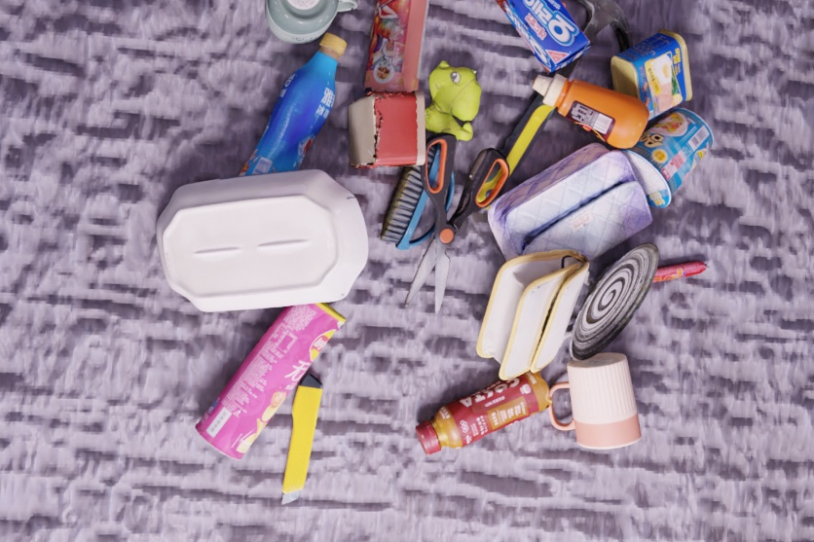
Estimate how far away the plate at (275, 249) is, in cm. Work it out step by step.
Edge pixels: (158, 251), (366, 229)
Actual size across the line of sight: about 24.4 cm
Size in pixels = sqrt((366 - 158)^2 + (251 - 229)^2) = 209 px
Focal length: about 890 px
Distance from the camera = focal length * actual size / size in pixels = 890 * 24.4 / 209 = 103.9 cm
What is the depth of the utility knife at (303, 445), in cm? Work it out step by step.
Edge pixels: (312, 373), (287, 503)
Actual size across the line of sight: about 16.7 cm
Size in pixels = sqrt((312 - 287)^2 + (503 - 373)^2) = 132 px
Distance from the camera = focal length * actual size / size in pixels = 890 * 16.7 / 132 = 112.6 cm
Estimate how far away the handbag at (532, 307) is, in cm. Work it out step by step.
Edge pixels: (554, 250), (501, 380)
Actual size across the line of sight: about 17.6 cm
Size in pixels = sqrt((554 - 501)^2 + (380 - 250)^2) = 140 px
Distance from the camera = focal length * actual size / size in pixels = 890 * 17.6 / 140 = 111.9 cm
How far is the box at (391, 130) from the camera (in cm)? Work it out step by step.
Edge pixels: (348, 129), (425, 129)
Actual size across the line of sight: about 9.1 cm
Size in pixels = 425 - 348 = 77 px
Distance from the camera = focal length * actual size / size in pixels = 890 * 9.1 / 77 = 105.2 cm
